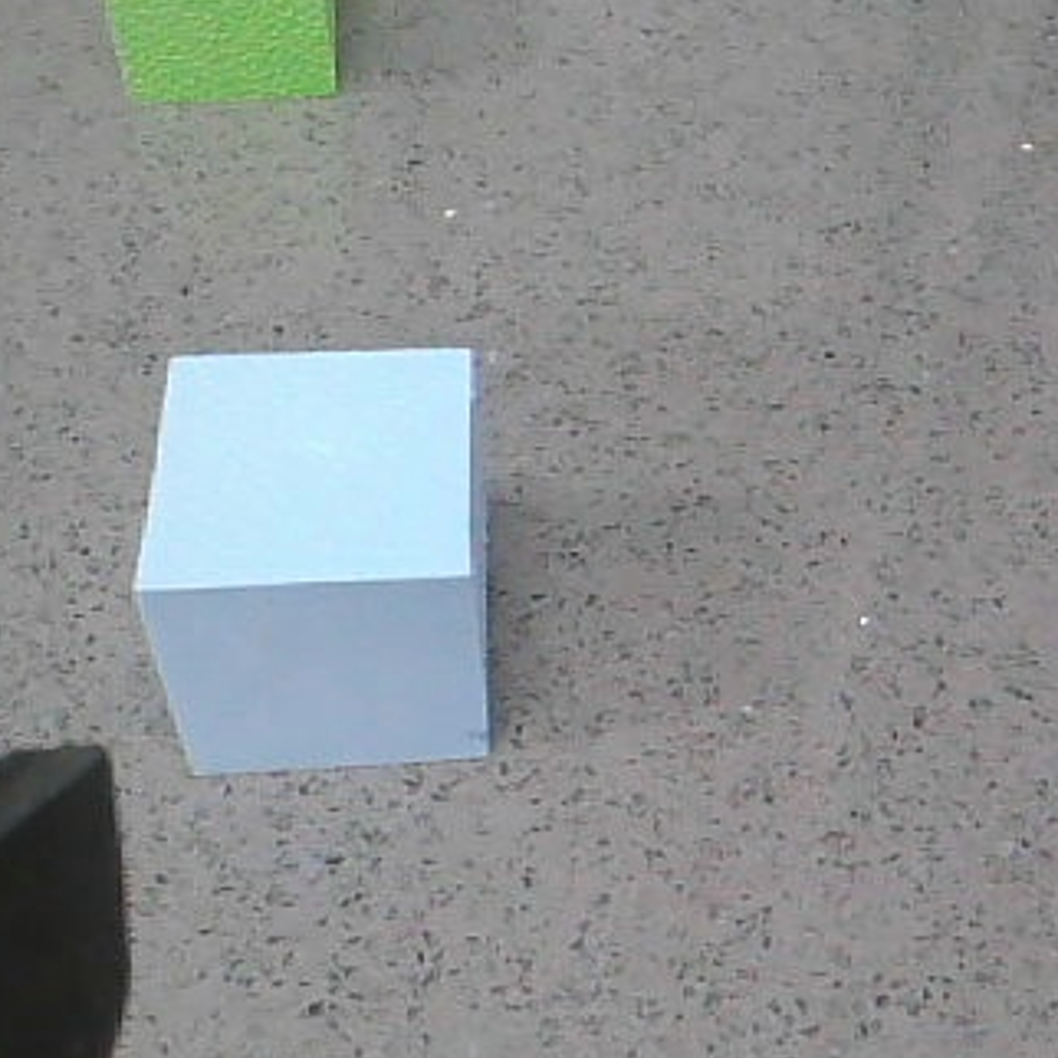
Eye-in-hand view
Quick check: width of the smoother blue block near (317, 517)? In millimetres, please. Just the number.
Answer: 61
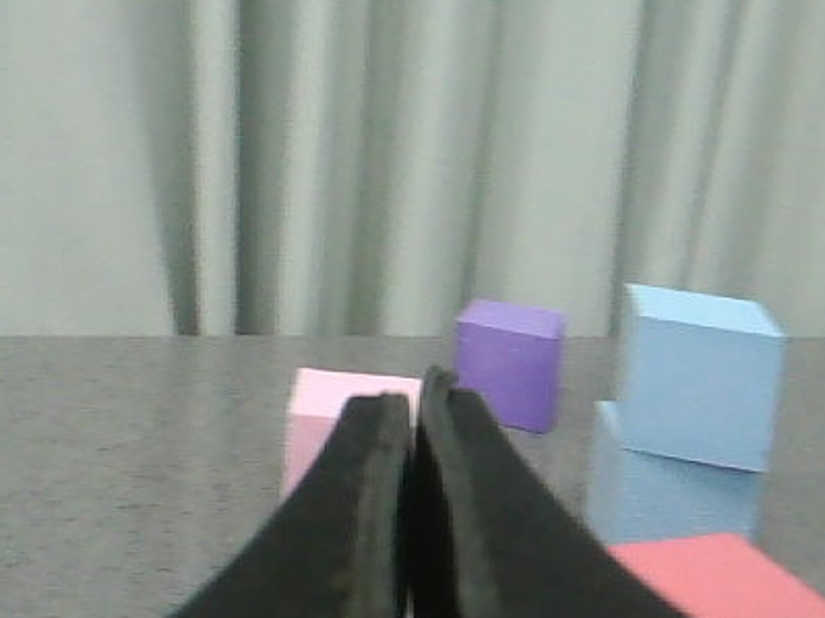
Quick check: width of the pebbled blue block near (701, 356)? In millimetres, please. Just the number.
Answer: 65
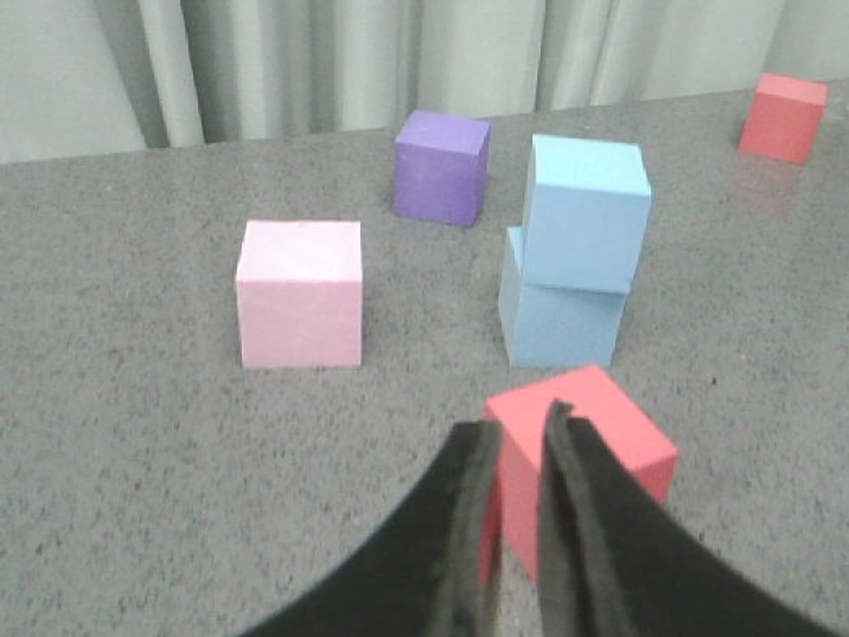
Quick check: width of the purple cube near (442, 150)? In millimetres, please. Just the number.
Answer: 64
